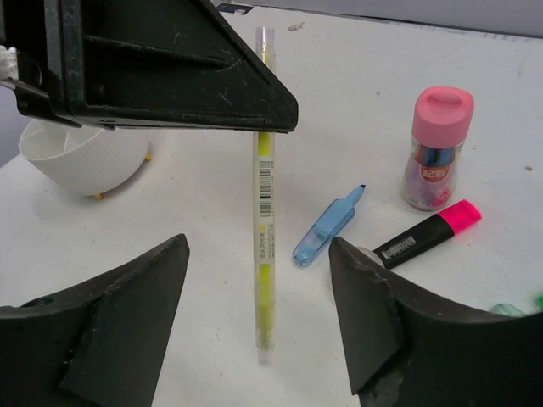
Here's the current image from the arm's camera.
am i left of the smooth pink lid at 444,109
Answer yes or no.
yes
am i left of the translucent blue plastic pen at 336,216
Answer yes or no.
yes
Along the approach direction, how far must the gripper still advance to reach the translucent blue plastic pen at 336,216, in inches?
roughly 5.2 inches
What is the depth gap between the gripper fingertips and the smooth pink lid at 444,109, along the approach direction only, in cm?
roughly 13.2 centimeters
